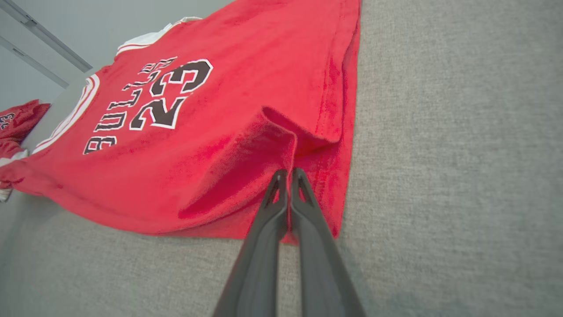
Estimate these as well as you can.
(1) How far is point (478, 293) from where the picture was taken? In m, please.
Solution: That's 0.080 m.
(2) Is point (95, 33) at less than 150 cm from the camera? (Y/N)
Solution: Y
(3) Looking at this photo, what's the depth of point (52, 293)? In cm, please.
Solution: Close to 17.2 cm.
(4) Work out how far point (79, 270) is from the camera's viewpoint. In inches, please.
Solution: It's roughly 6.6 in from the lens.
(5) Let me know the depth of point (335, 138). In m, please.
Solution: The depth is 0.128 m.
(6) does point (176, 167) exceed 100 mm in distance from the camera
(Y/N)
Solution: Y
